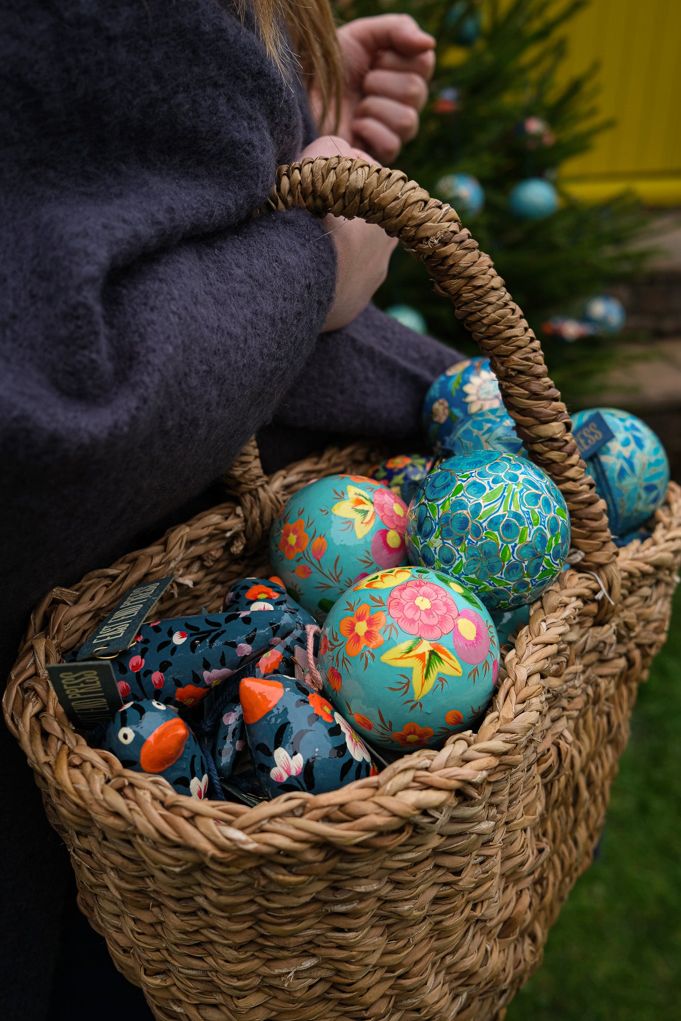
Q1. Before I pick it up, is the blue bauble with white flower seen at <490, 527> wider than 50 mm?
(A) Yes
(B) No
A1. A

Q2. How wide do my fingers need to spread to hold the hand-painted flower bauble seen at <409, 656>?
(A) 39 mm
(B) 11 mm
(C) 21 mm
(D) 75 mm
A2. D

